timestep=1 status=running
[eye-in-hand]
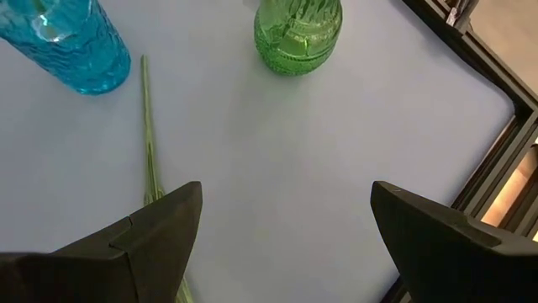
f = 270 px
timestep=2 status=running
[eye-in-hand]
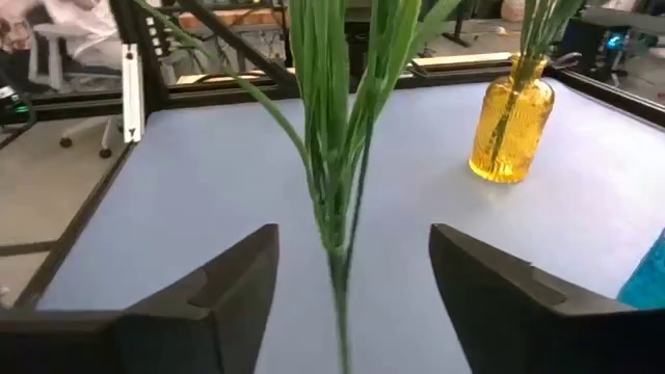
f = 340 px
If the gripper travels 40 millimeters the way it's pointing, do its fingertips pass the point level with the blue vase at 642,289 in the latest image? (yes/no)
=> no
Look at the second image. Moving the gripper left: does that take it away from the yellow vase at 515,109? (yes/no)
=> yes
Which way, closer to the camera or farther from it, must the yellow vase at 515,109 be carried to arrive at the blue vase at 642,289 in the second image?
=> closer
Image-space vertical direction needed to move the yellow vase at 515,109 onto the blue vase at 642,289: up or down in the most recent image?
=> down
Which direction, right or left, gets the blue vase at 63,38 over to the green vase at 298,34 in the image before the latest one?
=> right
